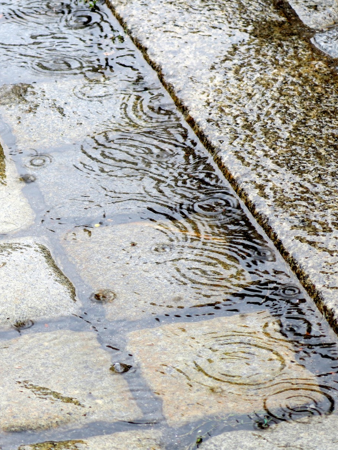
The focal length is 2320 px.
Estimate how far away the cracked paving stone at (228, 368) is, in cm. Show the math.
Opposite edges: (128, 335), (331, 404)
Physical size ~ 22.7 cm
Apparent size = sqrt((331 - 128)**2 + (404 - 335)**2) = 214 px
Depth = focal length * physical size / apparent size = 2320 * 22.7 / 214 = 246.1 cm
